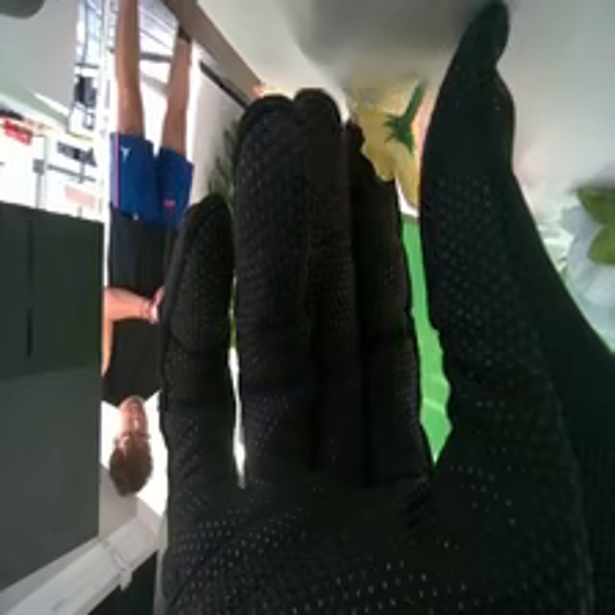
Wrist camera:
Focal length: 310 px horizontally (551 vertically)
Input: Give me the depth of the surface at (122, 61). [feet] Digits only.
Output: 5.0
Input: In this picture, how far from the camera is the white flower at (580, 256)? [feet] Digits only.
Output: 0.5
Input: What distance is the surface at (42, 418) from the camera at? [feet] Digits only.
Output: 1.7
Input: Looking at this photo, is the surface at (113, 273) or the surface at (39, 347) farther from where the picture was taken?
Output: surface at (113, 273)
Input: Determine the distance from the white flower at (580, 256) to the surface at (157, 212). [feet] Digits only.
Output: 5.7
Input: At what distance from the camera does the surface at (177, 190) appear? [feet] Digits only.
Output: 5.5
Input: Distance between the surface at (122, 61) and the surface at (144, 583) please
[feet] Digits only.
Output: 8.6
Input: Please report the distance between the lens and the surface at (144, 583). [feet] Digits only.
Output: 9.4
